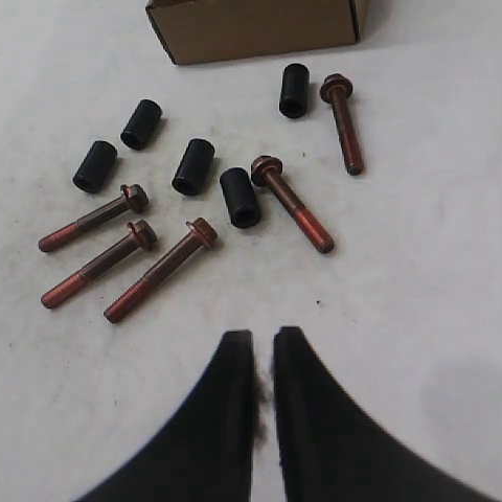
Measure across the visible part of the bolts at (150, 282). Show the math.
Actual size: about 6.8 cm
Edges: (111, 322), (209, 225)
Apparent size = sqrt((209 - 111)^2 + (322 - 225)^2) = 138 px
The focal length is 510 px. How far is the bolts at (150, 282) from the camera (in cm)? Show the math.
Distance from the camera = focal length * actual size / apparent size = 510 * 6.8 / 138 = 25.1 cm
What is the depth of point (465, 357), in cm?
19.9
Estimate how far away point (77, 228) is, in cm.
29.4
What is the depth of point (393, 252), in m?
0.23
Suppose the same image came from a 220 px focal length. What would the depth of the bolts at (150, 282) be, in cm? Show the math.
Distance from the camera = focal length * actual size / apparent size = 220 * 6.8 / 138 = 10.8 cm
